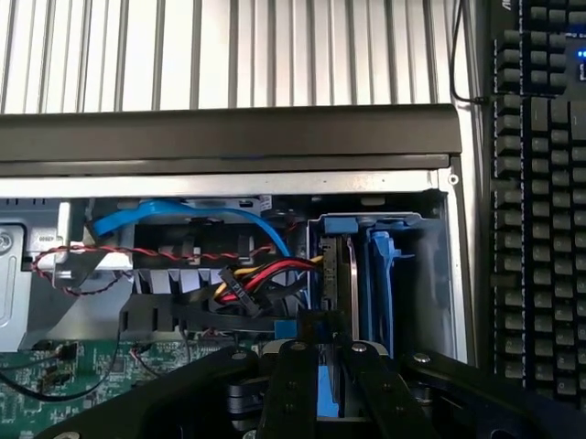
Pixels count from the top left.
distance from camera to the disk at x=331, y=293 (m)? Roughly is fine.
Around 0.19 meters.
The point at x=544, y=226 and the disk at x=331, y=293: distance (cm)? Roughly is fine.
Around 23 centimeters.
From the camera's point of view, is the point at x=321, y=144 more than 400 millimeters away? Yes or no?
No.
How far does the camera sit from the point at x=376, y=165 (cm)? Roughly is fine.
Around 17 centimeters.
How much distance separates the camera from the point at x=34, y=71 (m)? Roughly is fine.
Around 0.38 meters.
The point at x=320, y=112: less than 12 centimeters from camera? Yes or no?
No.
